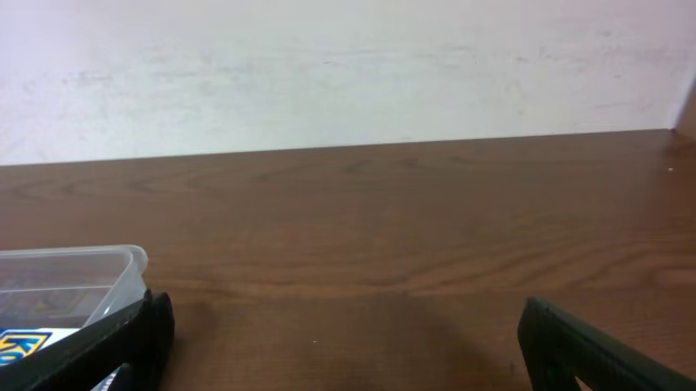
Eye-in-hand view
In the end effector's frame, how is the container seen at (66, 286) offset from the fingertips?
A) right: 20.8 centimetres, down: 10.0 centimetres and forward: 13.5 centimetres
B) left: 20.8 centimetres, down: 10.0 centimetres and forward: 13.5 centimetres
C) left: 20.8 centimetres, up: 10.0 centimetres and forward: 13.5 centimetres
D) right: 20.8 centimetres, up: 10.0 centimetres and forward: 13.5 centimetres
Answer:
B) left: 20.8 centimetres, down: 10.0 centimetres and forward: 13.5 centimetres
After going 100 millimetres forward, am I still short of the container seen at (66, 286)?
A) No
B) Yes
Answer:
B) Yes
